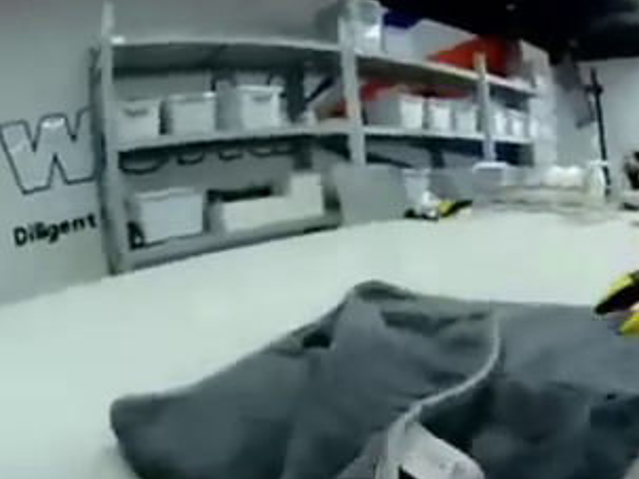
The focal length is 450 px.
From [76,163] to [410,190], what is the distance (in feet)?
7.592

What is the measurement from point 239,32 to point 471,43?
3065 mm

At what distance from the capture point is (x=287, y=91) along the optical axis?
11.112 ft

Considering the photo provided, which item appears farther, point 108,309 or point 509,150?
point 509,150

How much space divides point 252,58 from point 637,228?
8.498 feet

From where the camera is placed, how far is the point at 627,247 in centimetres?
71.6

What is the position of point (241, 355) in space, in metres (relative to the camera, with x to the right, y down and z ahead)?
(-0.072, 0.104, 0.395)

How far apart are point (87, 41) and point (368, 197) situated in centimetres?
212.4

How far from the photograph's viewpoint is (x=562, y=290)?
0.485m

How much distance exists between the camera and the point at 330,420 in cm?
21.2

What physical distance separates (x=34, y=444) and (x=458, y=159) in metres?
4.680

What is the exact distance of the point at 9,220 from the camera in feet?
7.254

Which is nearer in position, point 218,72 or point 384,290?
point 384,290

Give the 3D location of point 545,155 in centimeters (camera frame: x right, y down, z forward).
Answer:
(272.9, -113.8, 497.2)

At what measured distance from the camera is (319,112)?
3514mm

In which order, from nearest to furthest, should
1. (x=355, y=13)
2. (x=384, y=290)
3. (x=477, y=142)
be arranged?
(x=384, y=290)
(x=355, y=13)
(x=477, y=142)

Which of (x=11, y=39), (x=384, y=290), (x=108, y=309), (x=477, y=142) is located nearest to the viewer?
(x=384, y=290)

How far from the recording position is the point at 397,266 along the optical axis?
28.63 inches

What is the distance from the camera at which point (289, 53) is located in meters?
2.853

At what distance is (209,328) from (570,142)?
5963mm

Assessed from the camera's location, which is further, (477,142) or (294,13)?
(477,142)

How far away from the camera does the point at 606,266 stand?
0.586 metres

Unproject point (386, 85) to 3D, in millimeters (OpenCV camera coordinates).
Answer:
(611, -1479, 4055)
